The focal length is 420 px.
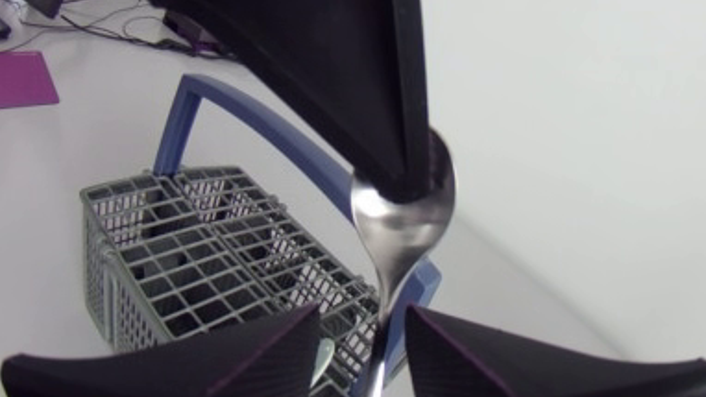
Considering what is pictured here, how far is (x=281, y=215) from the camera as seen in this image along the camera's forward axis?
13.02 inches

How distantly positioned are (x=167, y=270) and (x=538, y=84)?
2.092 feet

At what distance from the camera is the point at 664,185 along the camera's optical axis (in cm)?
53.6

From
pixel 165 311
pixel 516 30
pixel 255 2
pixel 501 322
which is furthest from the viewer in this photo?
pixel 516 30

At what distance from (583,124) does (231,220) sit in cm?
57.8

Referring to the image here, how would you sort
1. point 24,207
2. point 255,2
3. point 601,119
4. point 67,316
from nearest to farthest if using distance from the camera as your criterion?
point 255,2 < point 67,316 < point 24,207 < point 601,119

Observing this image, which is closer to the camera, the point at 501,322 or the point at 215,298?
the point at 215,298

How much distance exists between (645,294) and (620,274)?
0.202 feet

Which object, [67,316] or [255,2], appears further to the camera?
[67,316]

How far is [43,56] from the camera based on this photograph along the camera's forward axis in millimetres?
621

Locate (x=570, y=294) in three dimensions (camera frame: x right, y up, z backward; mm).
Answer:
(381, -169, -658)

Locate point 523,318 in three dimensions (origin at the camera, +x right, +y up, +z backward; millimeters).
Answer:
(253, -179, -572)

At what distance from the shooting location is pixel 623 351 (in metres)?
0.599

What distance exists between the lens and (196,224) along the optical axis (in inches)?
11.10

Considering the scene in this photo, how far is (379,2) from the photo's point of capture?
82 millimetres

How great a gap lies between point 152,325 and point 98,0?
129.1 cm

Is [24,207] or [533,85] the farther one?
[533,85]

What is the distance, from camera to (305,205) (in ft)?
1.933

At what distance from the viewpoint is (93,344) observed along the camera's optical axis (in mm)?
277

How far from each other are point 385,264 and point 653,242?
657mm

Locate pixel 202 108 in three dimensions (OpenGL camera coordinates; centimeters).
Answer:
(-27.0, 16.2, -70.8)

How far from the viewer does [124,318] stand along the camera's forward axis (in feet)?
0.773

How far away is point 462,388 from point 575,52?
0.695m
